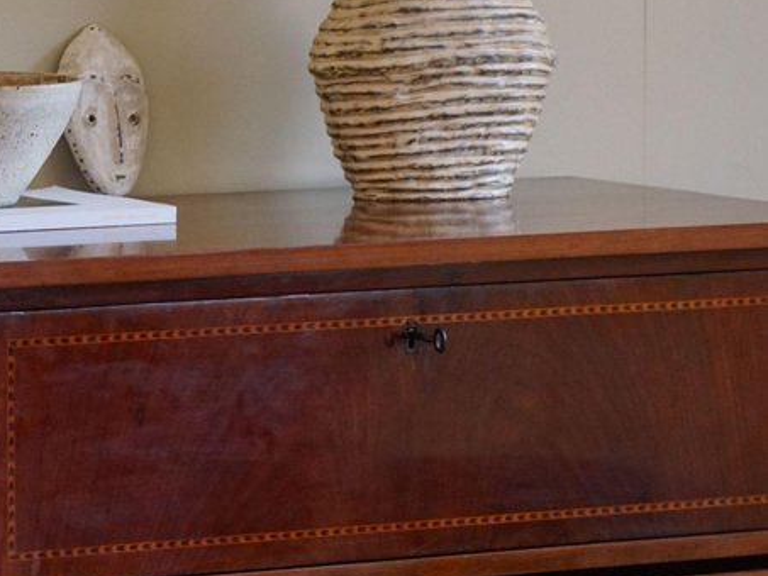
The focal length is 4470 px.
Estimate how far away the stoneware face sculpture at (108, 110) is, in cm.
411.8
